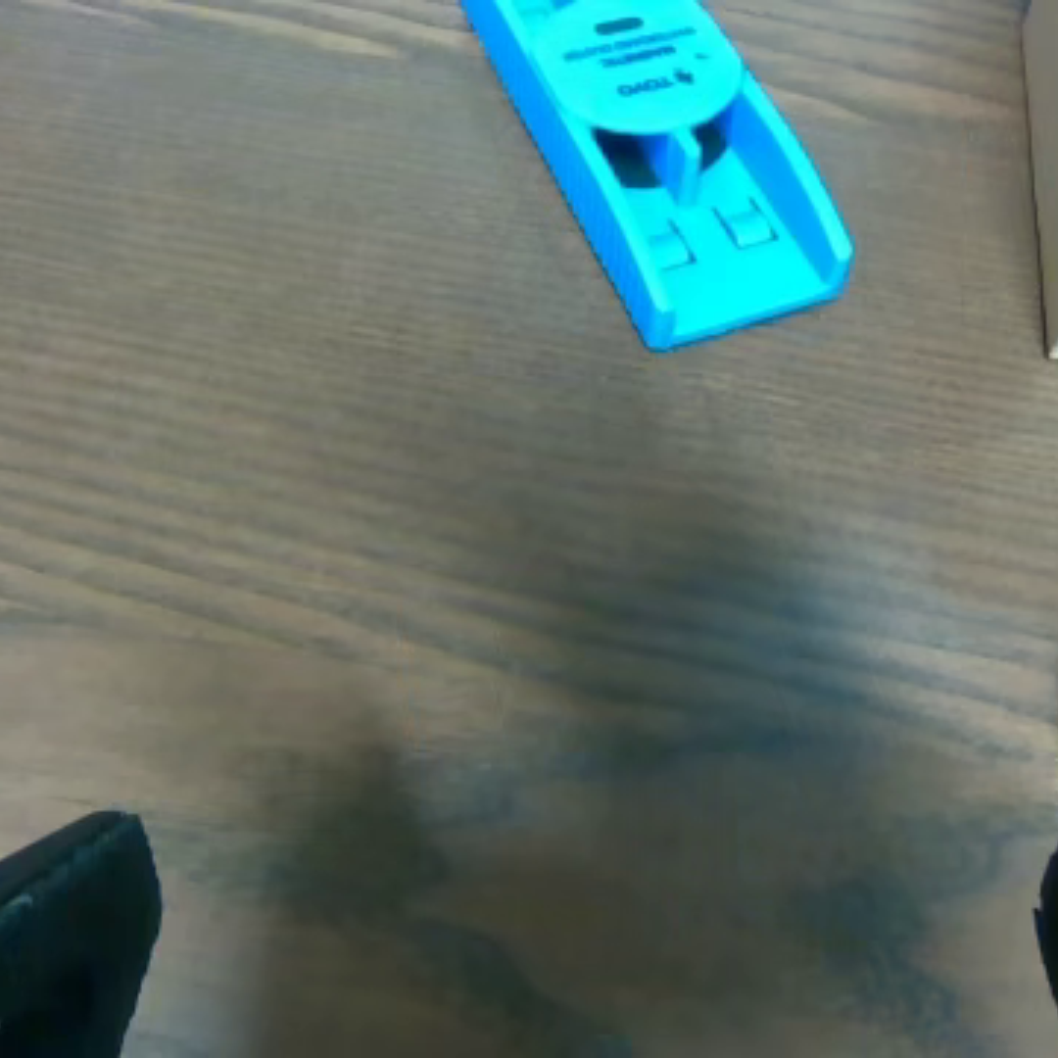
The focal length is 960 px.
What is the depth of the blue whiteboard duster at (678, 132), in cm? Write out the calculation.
True size: about 5.4 cm
Opposite edges: (564, 195), (760, 88)
Size in pixels = sqrt((760 - 564)^2 + (195 - 88)^2) = 223 px
Depth = focal length * true size / size in pixels = 960 * 5.4 / 223 = 23.2 cm
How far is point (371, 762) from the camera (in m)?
0.177
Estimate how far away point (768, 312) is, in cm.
22.6
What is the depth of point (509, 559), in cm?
19.8
